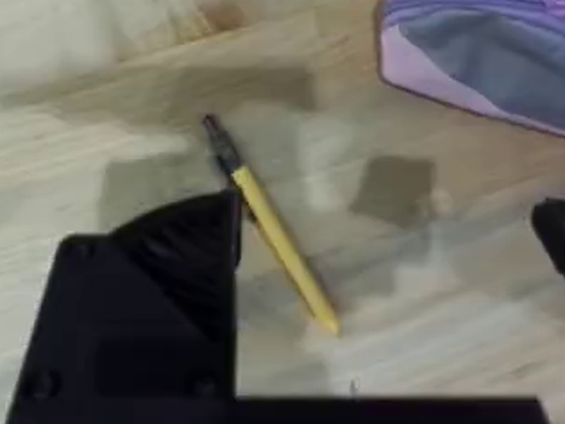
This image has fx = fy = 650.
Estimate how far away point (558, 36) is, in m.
0.301
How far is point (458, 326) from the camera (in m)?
0.398
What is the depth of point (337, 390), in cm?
38.6
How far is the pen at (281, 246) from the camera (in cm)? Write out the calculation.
Real size ≈ 14.6 cm
Opposite edges: (204, 116), (333, 333)
Apparent size = √((333 − 204)² + (333 − 116)²) = 252 px
Depth = focal length × real size / apparent size = 650 × 14.6 / 252 = 37.7 cm
